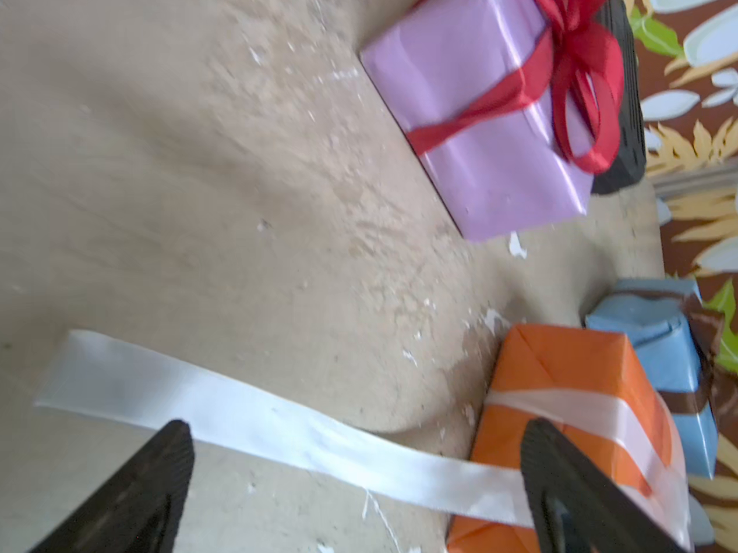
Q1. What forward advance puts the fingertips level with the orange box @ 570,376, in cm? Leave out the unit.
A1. 10.1

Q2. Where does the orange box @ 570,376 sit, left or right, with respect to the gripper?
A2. right

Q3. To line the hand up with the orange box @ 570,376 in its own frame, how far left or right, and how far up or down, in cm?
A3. right by 11.9, down by 8.8

